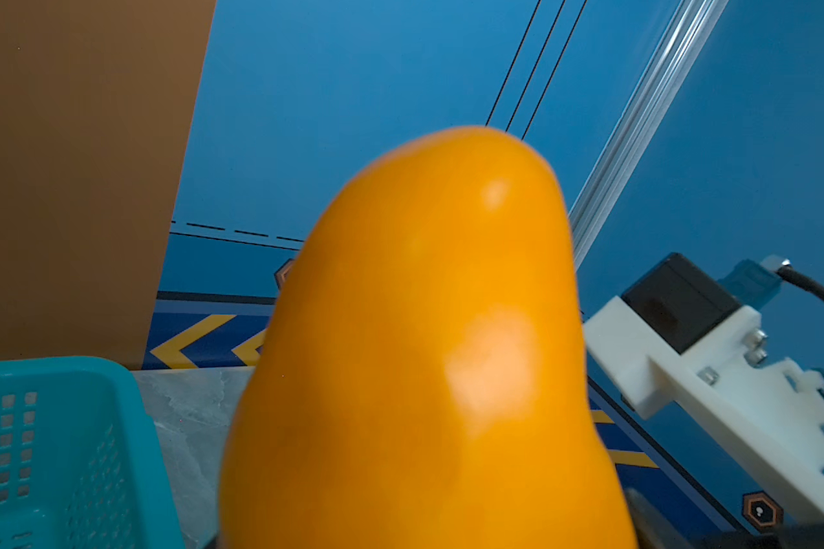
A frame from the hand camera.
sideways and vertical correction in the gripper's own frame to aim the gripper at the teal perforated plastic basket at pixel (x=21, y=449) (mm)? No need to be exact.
left by 290; down by 147
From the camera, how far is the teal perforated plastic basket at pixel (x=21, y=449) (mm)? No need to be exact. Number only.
294
